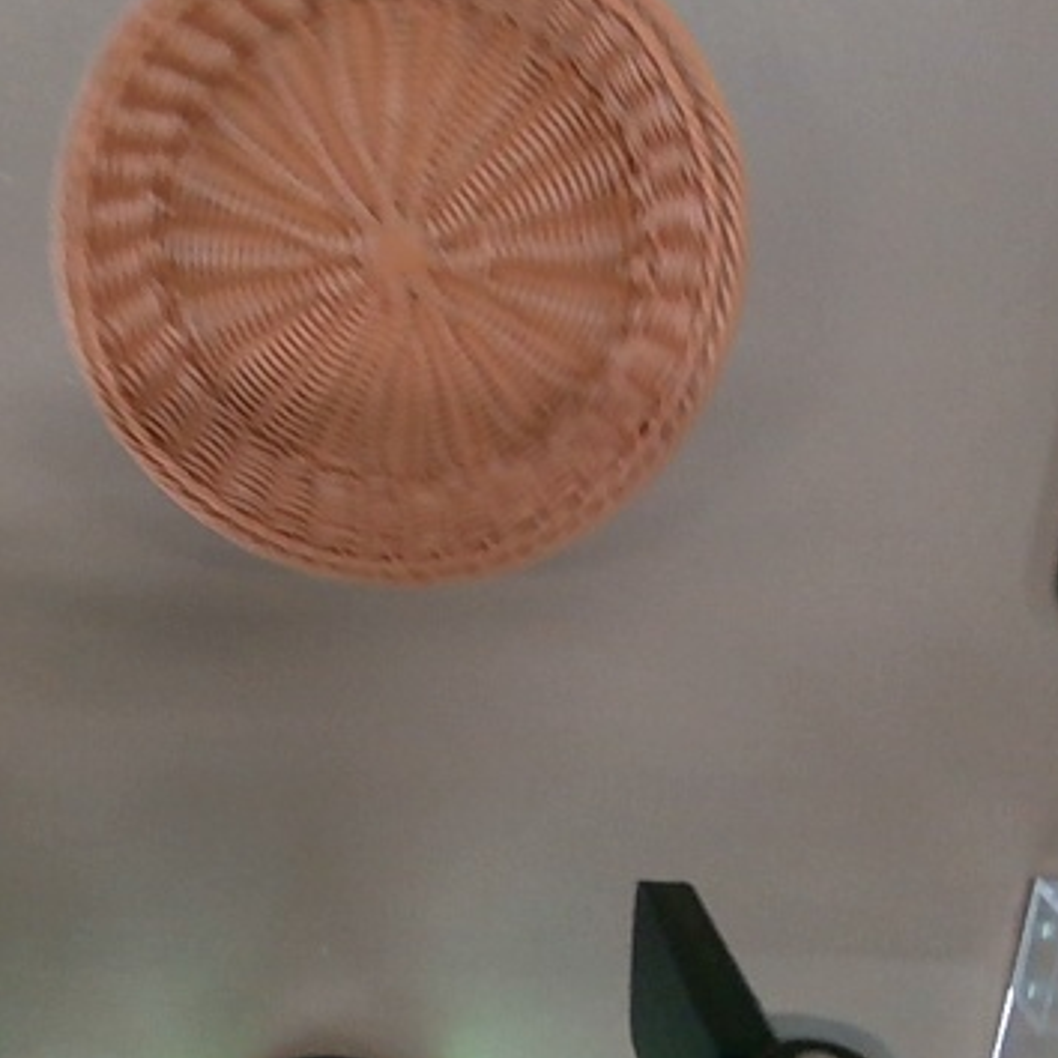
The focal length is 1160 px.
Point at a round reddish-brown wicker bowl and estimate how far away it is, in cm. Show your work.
Location: (401, 258)
Edge pixels: (61, 231), (742, 231)
Size in the image = 742 - 61 = 681 px
Physical size ≈ 28.6 cm
Depth = focal length * physical size / size in the image = 1160 * 28.6 / 681 = 48.7 cm
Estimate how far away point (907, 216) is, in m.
0.533
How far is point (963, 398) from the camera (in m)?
0.560
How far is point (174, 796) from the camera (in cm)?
64.5
